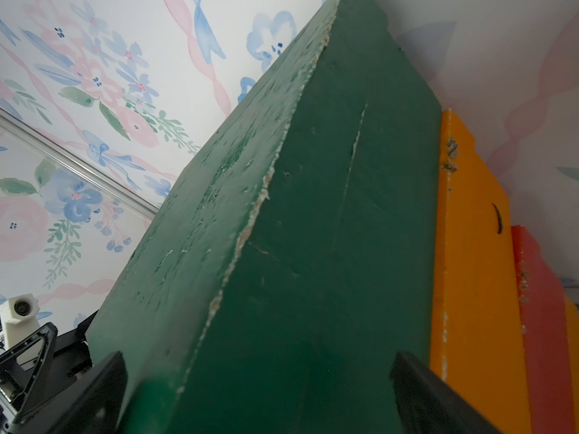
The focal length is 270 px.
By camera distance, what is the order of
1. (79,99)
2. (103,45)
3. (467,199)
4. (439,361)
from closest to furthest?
(439,361) → (467,199) → (103,45) → (79,99)

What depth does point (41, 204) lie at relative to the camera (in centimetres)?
63.4

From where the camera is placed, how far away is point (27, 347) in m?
0.276

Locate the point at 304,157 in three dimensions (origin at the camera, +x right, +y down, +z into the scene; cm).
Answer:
(0.6, -2.5, 12.4)

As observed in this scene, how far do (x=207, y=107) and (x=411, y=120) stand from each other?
301 millimetres

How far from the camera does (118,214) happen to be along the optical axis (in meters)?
0.746

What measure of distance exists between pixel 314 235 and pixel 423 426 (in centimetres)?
6.6

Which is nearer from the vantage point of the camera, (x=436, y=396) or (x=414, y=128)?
(x=436, y=396)

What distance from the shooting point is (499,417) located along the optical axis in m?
0.167

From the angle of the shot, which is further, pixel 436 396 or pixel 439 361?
pixel 439 361

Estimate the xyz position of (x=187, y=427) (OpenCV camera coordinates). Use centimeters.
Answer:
(-2.5, 4.8, 6.6)

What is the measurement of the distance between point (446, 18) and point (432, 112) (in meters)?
0.068

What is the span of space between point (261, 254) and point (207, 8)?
0.288 m

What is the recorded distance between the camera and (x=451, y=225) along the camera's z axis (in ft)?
0.583

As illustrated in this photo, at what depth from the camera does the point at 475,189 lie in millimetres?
218

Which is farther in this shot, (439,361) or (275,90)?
(275,90)

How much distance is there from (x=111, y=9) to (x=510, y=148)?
464 millimetres

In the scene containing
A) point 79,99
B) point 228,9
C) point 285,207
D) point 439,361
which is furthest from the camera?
point 79,99

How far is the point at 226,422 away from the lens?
71 mm

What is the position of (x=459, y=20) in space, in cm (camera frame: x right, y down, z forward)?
(12.6, -13.8, 21.4)

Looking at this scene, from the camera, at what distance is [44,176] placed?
64.7 cm

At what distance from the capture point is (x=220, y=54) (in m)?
0.312

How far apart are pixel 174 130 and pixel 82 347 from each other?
1.135 ft
